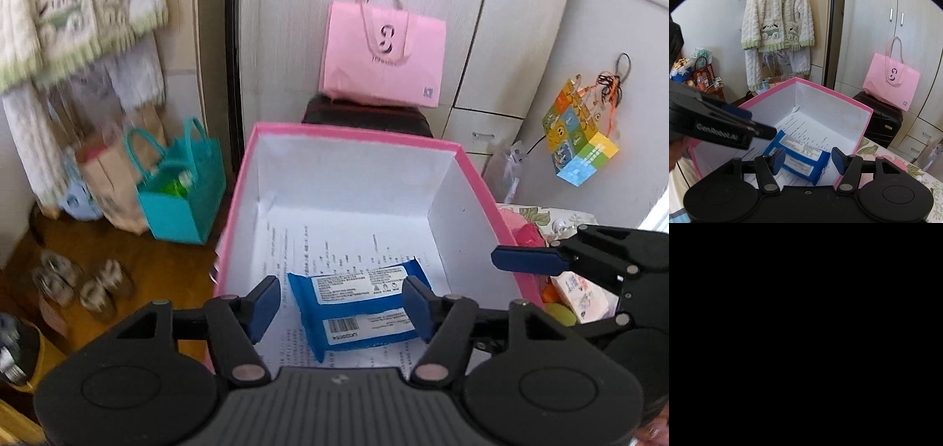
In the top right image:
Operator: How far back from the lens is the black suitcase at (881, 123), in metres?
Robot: Maybe 0.646m.
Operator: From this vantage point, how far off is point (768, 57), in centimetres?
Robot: Its depth is about 122.6cm.
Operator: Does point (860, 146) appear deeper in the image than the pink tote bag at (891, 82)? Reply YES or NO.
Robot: NO
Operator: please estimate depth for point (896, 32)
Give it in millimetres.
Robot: It's roughly 473mm from the lens.
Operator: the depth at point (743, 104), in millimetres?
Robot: Around 212mm.
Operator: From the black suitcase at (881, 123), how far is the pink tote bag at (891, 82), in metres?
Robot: It comes to 0.247m.
